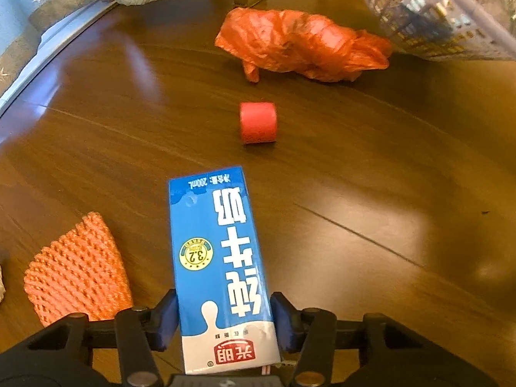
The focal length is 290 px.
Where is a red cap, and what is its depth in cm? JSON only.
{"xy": [257, 122], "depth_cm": 20.2}
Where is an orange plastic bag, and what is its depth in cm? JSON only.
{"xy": [296, 44], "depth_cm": 20.6}
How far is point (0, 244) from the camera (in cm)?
24.1
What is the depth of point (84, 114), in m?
0.286
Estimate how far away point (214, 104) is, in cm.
25.4
